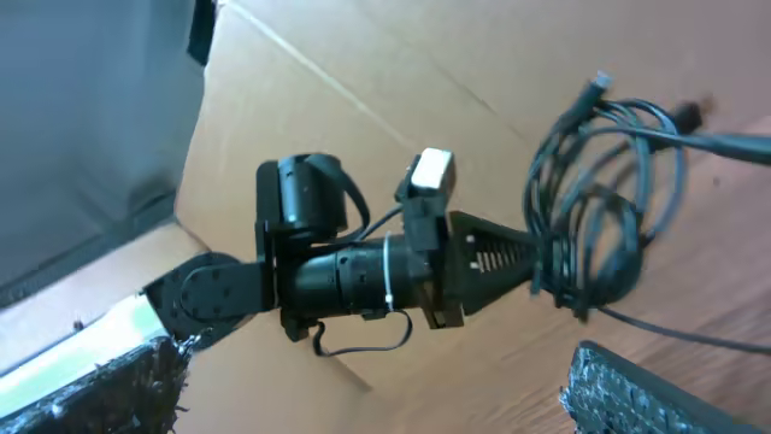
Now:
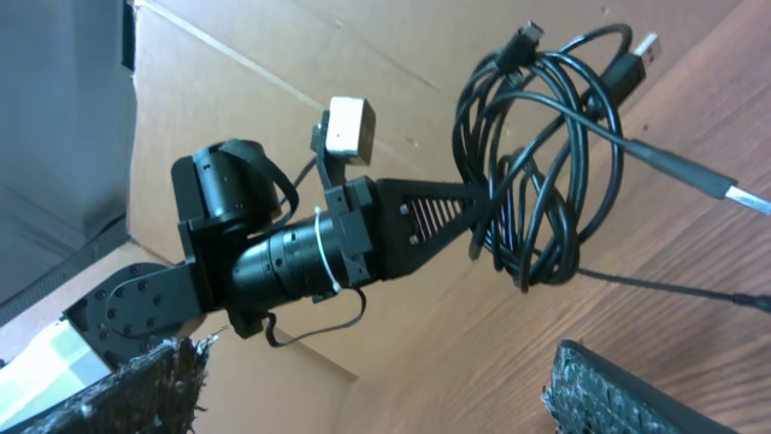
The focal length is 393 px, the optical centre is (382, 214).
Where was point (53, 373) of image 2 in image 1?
[122, 341]
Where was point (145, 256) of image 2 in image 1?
[187, 239]
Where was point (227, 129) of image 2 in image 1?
[283, 129]
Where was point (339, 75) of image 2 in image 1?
[401, 90]
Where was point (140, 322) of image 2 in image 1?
[208, 308]
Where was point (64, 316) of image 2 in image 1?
[143, 291]
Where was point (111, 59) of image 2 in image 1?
[178, 47]
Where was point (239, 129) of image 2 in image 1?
[294, 130]
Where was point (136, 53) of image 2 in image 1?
[212, 47]
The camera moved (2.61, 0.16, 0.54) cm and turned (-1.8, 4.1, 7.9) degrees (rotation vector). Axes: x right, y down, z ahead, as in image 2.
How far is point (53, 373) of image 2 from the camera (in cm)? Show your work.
Match in image 1: (122, 341)
Lens distortion: small
Without the rotation = (122, 341) rotated by (1.8, -4.1, -7.9) degrees = (103, 371)
Parallax in x = 103 - 53 = 50 px
Pixels from centre = 103 - 382 = -279 px
Depth = (focal length * move right - pixels from centre * move ahead) / parallax = (393 * 2.61 - (-279) * 0.54) / 50 = (1025.73 - (-150.66)) / 50 = 1176.39 / 50 = 23.5 cm
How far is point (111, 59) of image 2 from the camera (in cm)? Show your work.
Match in image 1: (178, 47)
Lens distortion: small
Without the rotation = (178, 47) rotated by (1.8, -4.1, -7.9) degrees = (114, 58)
Parallax in x = 114 - 111 = 3 px, too small to triangulate
Estimated depth ≈ 285.6 cm
